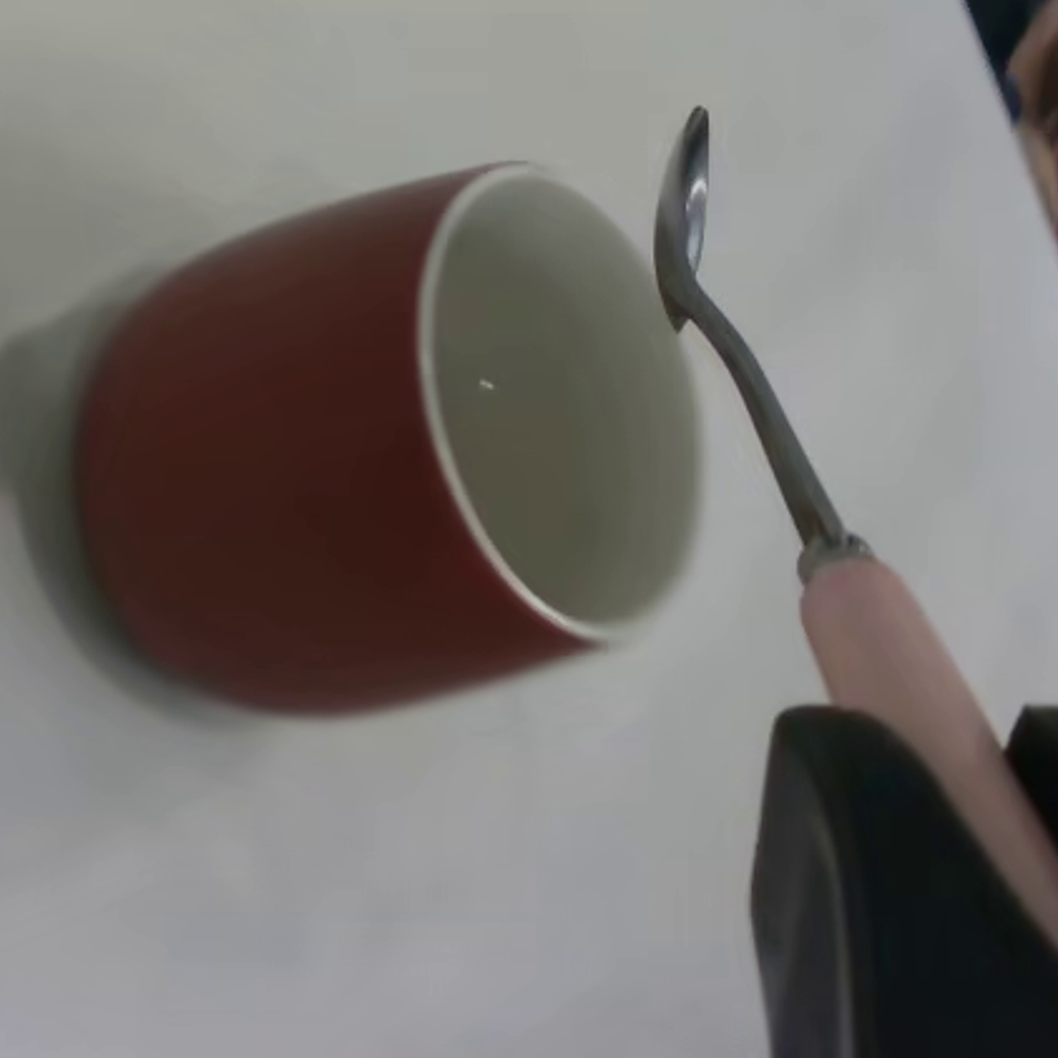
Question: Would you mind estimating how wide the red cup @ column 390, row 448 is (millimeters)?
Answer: about 112 millimeters

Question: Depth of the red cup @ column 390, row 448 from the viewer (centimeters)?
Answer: about 23 centimeters

